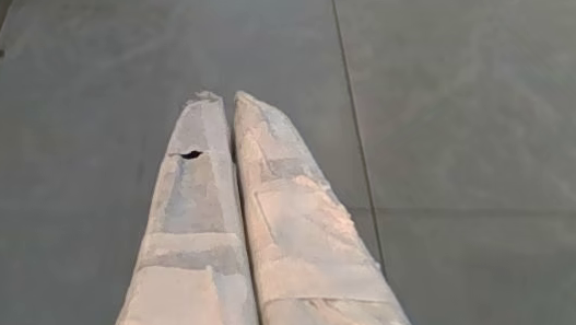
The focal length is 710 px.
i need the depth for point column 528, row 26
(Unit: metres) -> ~1.32 m
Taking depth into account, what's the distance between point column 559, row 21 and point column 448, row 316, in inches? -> ~27 in
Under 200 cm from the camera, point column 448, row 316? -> yes
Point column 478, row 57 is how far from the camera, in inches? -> ~49 in
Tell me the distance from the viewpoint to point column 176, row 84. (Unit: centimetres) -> ~114 cm
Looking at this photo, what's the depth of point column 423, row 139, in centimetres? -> ~110 cm
